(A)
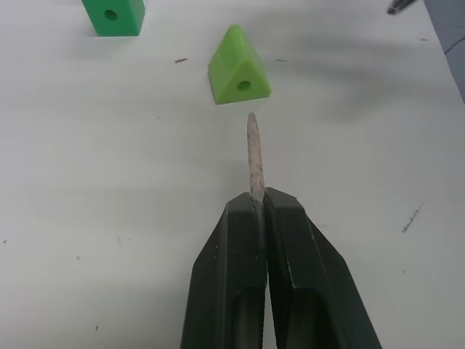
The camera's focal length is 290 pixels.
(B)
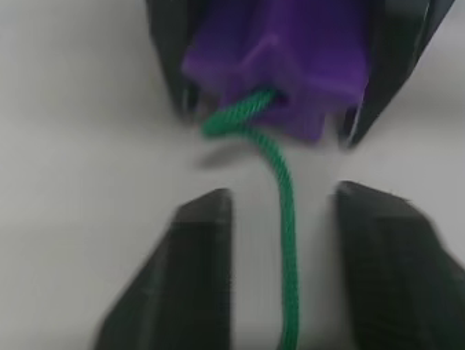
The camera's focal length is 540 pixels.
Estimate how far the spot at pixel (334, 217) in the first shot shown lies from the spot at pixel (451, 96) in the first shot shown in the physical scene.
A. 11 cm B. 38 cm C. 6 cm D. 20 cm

A

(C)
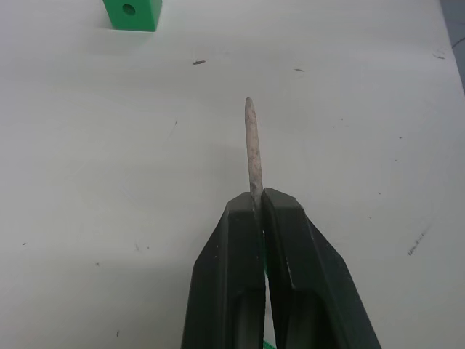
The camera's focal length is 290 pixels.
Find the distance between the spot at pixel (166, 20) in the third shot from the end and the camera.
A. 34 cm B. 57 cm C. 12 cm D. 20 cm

D

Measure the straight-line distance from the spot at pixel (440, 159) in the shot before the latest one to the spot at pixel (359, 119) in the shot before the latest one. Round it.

2 cm.

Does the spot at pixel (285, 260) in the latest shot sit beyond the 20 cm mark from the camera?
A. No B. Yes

A

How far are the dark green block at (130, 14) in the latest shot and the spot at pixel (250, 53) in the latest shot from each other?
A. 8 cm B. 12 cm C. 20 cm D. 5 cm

A

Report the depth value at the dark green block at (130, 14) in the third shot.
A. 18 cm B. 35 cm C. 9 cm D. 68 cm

A

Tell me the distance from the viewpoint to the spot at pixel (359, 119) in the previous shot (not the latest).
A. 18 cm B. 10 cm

B

